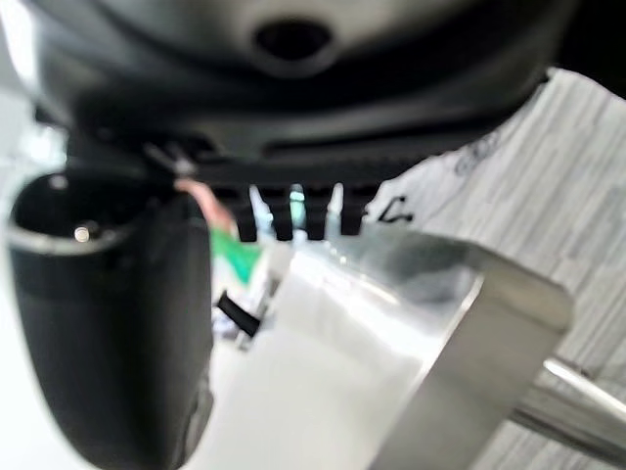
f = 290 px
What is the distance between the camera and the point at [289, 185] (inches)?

3.0 inches

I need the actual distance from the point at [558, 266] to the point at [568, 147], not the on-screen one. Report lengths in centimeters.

49.9 centimeters

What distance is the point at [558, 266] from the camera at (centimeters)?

89.9 centimeters

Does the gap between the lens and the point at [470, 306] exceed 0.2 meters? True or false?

false

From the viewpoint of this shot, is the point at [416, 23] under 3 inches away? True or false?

true

